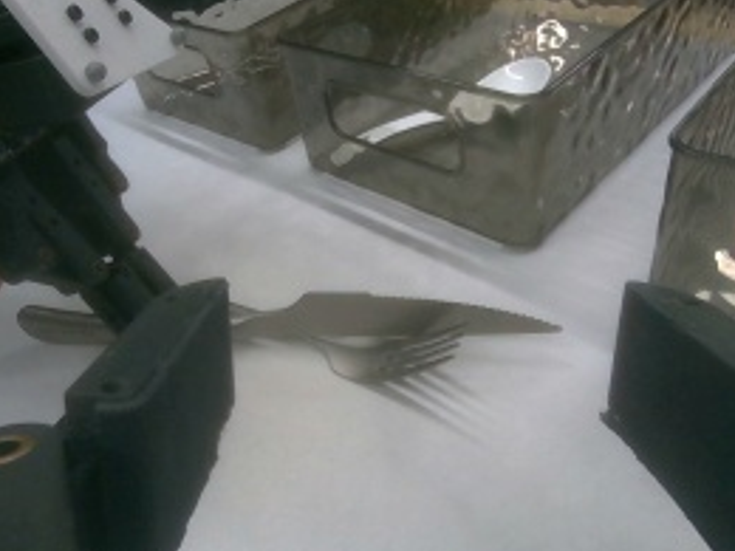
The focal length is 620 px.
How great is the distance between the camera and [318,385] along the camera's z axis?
239 mm

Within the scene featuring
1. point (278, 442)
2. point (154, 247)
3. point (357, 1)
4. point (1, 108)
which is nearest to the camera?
point (1, 108)

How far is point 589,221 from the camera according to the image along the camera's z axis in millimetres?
290

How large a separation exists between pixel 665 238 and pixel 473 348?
80mm

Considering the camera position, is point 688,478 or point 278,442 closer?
point 688,478

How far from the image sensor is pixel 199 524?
202mm

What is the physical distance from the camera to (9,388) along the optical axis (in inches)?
10.25

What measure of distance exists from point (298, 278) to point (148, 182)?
0.146m

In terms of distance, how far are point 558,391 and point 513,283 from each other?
59 mm

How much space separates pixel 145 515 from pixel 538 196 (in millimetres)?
225

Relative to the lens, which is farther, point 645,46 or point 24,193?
point 645,46

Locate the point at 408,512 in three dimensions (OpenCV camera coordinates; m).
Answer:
(0.013, 0.076, 0.196)

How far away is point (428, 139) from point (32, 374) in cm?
20.4

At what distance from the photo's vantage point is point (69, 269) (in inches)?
8.77

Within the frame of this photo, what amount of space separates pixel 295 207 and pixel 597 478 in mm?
205

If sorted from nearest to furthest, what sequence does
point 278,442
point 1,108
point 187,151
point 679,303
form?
point 679,303, point 1,108, point 278,442, point 187,151

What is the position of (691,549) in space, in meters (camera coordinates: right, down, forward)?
(0.093, 0.079, 0.175)

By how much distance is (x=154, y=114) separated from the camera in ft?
1.453

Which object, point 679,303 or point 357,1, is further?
point 357,1

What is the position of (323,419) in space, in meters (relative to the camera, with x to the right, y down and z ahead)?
(-0.016, 0.053, 0.227)

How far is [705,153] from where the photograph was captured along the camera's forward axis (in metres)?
0.185

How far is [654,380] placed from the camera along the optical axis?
0.089 meters

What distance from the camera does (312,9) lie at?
13.97 inches
